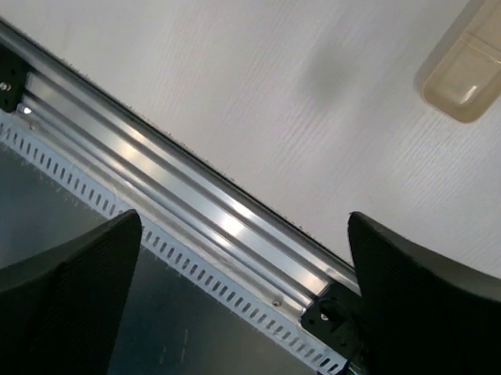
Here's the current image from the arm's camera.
<question>Sideways move to line up with the flat beige plastic strip at pixel (x=478, y=51), please. Use centimeters. No need to be exact. Write numbers in words.</question>
<answer>Right: seventeen centimetres</answer>
<question>can u tell if the aluminium rail at pixel (x=183, y=201) is left or right of gripper</question>
<answer>Left</answer>
<question>how far ahead of the gripper tips is the flat beige plastic strip at pixel (x=478, y=51) along its axis
Use centimeters. No need to be exact. Write numbers in words.</question>
<answer>Sixteen centimetres</answer>
<question>Does the TCP fall short of the aluminium rail at pixel (x=183, y=201) after 8 centimetres along its heading?</question>
<answer>Yes</answer>
